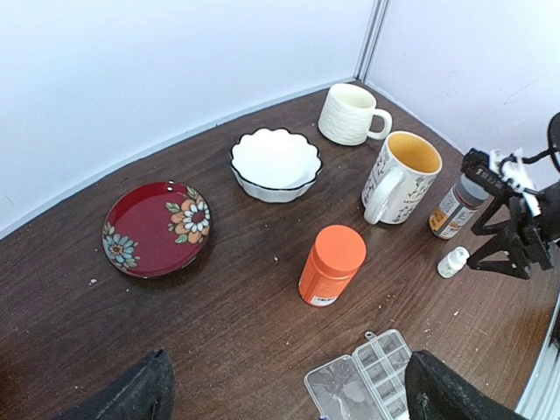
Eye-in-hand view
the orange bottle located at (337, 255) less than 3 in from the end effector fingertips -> No
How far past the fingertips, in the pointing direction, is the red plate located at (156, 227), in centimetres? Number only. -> 27.8
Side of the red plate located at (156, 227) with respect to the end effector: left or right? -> left
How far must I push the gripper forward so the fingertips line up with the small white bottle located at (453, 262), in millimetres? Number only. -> 251
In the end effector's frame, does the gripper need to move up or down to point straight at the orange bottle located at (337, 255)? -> down
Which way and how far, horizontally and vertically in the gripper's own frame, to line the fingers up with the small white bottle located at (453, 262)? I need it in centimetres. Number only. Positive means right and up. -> 23.1, -12.1
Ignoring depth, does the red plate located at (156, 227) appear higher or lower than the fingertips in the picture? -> Higher
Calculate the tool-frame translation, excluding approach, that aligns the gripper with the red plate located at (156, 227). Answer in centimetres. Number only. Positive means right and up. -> -18.7, -8.1
